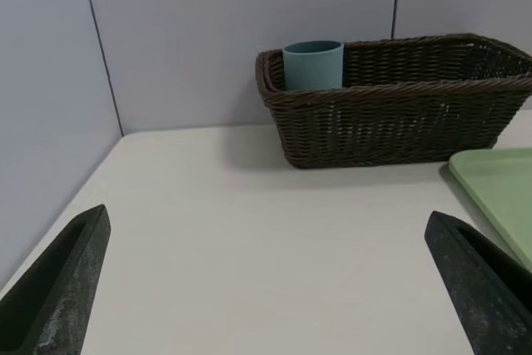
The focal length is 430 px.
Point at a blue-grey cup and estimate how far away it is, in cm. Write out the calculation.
Location: (312, 58)
Edge pixels: (284, 67), (342, 64)
Apparent size = √((342 - 284)² + (67 - 64)²) = 58 px
Real size ≈ 6.7 cm
Depth = focal length · real size / apparent size = 430 · 6.7 / 58 = 49.7 cm
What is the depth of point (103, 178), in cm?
54.1
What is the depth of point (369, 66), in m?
0.566
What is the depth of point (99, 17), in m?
0.574
